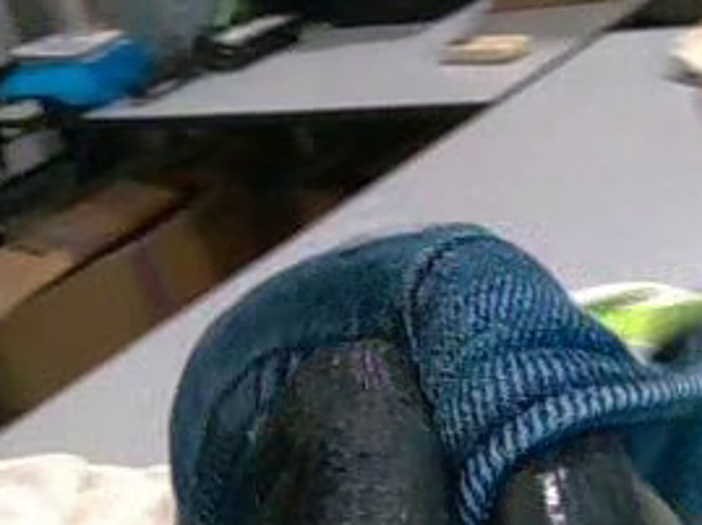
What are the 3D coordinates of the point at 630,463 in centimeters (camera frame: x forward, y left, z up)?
(7.1, -1.9, -1.4)

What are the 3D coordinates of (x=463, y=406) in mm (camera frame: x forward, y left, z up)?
(75, -8, -10)

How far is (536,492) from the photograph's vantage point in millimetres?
67

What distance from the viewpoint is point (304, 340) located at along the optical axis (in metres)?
0.100

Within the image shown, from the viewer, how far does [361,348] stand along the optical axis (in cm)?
8.5

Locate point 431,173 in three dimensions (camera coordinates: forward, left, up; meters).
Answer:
(0.957, -0.072, 0.079)

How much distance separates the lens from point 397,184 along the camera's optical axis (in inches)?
37.60

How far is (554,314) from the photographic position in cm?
8.8

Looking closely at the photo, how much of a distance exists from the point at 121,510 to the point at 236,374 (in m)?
0.521

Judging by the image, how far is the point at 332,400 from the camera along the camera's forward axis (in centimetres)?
7.2

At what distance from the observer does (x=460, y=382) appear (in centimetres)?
7.8

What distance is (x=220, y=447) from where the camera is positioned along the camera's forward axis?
103mm

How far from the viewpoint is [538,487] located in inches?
2.65
